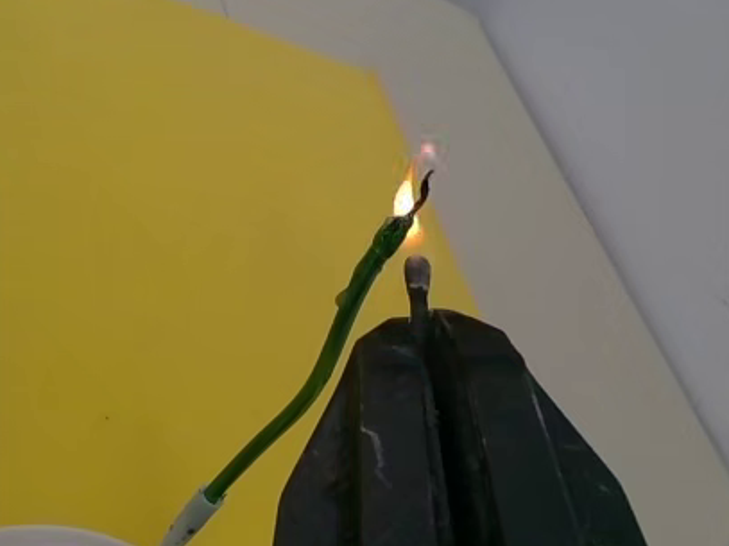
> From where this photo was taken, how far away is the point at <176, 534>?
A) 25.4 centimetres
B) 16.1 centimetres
B) 16.1 centimetres
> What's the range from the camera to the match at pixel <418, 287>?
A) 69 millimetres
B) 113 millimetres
B) 113 millimetres
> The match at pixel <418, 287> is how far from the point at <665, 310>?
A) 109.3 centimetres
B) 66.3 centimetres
B) 66.3 centimetres
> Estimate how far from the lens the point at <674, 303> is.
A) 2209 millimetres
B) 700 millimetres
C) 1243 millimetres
B) 700 millimetres
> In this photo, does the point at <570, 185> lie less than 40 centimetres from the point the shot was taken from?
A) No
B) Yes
A) No
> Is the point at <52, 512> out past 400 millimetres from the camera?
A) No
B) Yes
A) No
